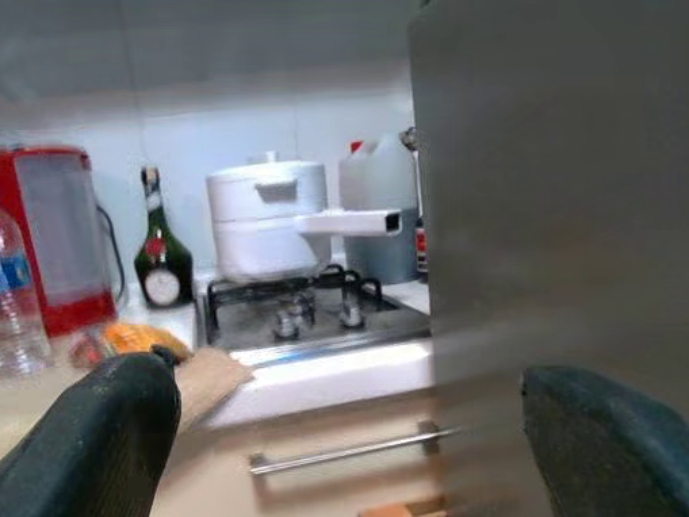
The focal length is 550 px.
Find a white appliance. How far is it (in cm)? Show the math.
Position in the image: (275, 223)
Edge pixels: (298, 161), (313, 272)
Size in the image = sqrt((313 - 298)^2 + (272 - 161)^2) = 112 px
Actual size: about 16.7 cm
Distance = focal length * actual size / size in the image = 550 * 16.7 / 112 = 82.0 cm
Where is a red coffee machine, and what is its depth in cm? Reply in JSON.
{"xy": [52, 179], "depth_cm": 80.0}
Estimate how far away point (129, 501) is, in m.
0.08
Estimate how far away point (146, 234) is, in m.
1.00
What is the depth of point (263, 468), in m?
0.55
